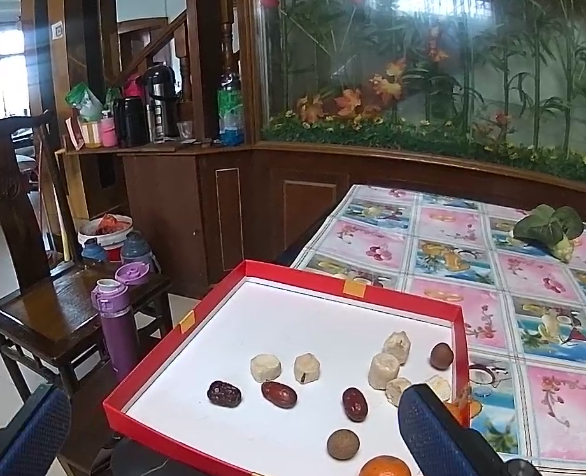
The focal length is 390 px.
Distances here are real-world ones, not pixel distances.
[request] For the log: distance between the spot at (269, 50) and the spot at (363, 147)?
[reply] The distance is about 0.57 m.
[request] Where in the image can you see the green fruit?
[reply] I can't find the green fruit in this picture.
[request] Where in the image do you see the red-rimmed tray, and how far from the camera (in m)?
[reply] (176, 351), 0.33 m
[request] distance camera the spot at (510, 209)
[reply] It's 0.74 m away.
